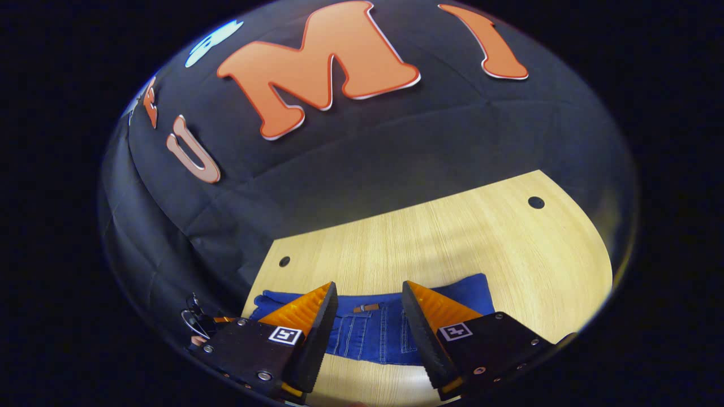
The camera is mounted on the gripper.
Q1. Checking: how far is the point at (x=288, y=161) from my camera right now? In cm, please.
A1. It's roughly 41.5 centimeters from the lens.

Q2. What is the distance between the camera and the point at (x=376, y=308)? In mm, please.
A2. That's 332 millimeters.

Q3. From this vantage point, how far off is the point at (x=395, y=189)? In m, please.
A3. Roughly 0.502 meters from the viewpoint.

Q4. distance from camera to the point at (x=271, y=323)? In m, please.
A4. About 0.077 meters from the camera.

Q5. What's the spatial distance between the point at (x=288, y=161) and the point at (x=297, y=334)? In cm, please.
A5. About 43.5 centimeters apart.

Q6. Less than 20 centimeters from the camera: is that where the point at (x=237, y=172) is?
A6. No.

